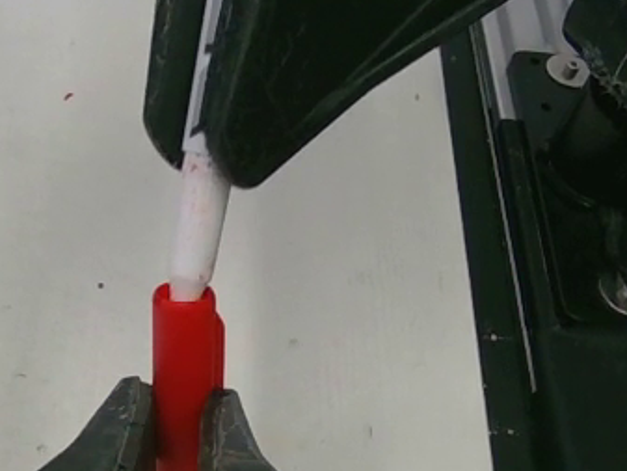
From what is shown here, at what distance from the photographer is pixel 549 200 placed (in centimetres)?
47.5

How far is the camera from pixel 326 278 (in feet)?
1.392

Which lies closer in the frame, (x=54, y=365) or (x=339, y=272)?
(x=54, y=365)

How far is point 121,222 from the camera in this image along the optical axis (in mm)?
423

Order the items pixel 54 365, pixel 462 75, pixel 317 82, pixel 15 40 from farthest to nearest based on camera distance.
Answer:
1. pixel 462 75
2. pixel 15 40
3. pixel 54 365
4. pixel 317 82

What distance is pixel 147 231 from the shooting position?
42.2 centimetres

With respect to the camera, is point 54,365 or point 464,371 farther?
point 464,371

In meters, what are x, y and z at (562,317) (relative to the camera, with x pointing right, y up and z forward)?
(0.126, -0.043, 0.430)

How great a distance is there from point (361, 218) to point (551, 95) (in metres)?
0.159

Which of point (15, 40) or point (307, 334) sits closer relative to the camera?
point (307, 334)

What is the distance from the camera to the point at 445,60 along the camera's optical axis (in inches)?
21.38

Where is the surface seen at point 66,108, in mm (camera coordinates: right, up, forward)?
(-145, 74, 464)

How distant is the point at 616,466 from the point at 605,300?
0.089 meters

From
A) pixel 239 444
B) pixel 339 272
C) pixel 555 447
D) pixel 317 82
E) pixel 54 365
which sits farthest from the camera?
pixel 339 272

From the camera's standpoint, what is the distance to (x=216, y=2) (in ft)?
0.424

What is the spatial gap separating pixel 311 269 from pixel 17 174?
0.553 ft

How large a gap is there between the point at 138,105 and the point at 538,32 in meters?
0.276

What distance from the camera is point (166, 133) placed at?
0.136 metres

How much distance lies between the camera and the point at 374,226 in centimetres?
45.0

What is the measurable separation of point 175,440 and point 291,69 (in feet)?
0.204

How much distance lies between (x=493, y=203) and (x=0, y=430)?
0.969ft

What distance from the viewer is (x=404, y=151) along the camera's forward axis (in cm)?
48.7

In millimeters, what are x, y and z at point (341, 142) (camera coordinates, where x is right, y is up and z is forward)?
(14, 53, 484)
